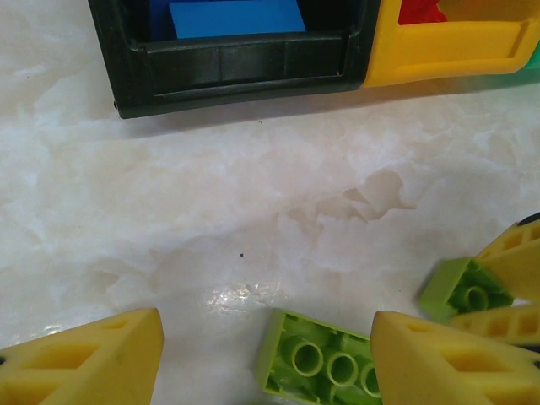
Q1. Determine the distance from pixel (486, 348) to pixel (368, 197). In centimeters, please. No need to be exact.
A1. About 13 centimeters, straight-line.

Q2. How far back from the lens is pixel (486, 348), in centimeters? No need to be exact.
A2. 7 centimeters.

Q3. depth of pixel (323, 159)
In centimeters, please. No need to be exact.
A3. Approximately 19 centimeters.

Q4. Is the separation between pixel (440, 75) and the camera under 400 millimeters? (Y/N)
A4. Y

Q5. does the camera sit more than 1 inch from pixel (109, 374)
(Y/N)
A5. Y

